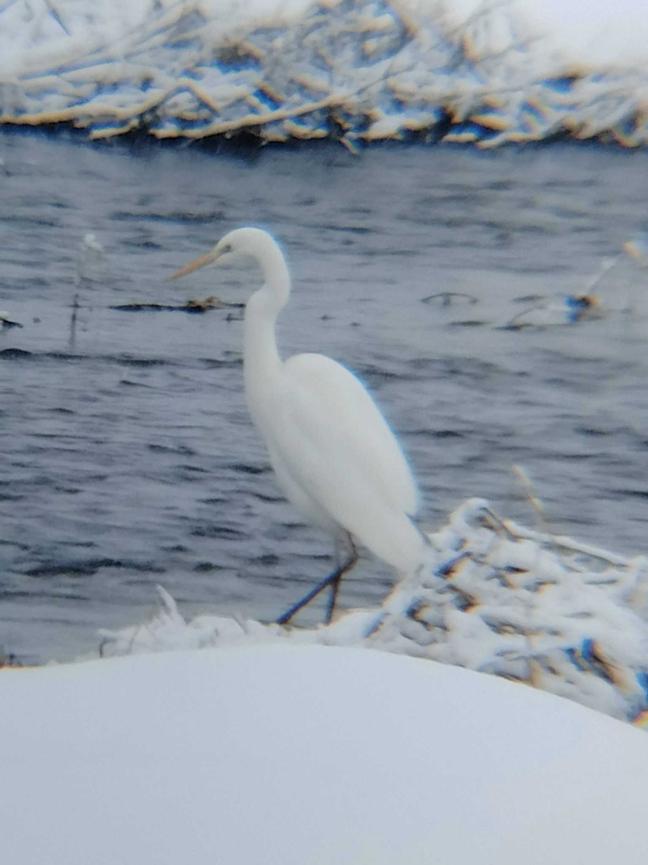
16 feet: is the white egret at column 323, row 433 farther than that from the camera? Write 1 for yes and 0 for no.
Answer: 0
What distance is there between the white egret at column 323, row 433 and the spot at pixel column 112, row 384? [feet]
Answer: roughly 1.6 feet
Range to the spot at pixel column 344, row 479? [feet]
Answer: roughly 10.6 feet
